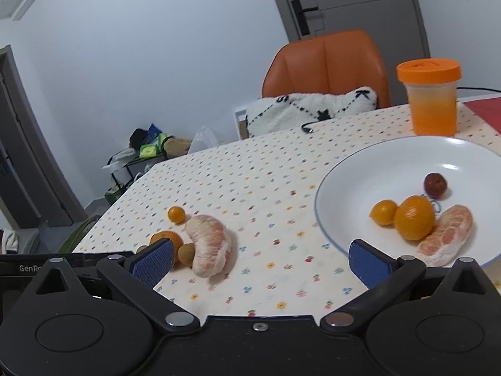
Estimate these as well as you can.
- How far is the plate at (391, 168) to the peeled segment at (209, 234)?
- 220 millimeters
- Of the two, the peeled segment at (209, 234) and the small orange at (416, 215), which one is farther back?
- The peeled segment
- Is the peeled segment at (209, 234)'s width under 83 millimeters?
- Yes
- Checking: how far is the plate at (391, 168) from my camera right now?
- 293 millimeters
